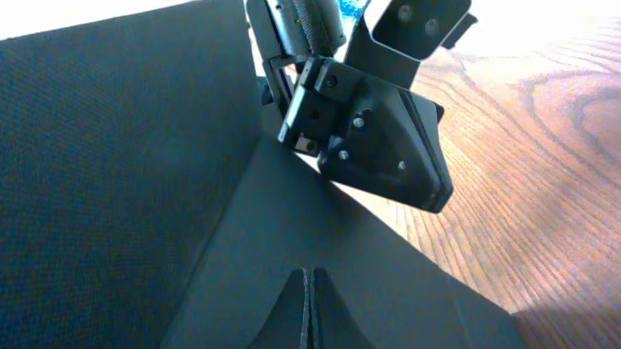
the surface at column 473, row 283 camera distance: 33 cm.
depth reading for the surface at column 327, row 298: 7 cm.
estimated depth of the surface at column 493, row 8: 60 cm.
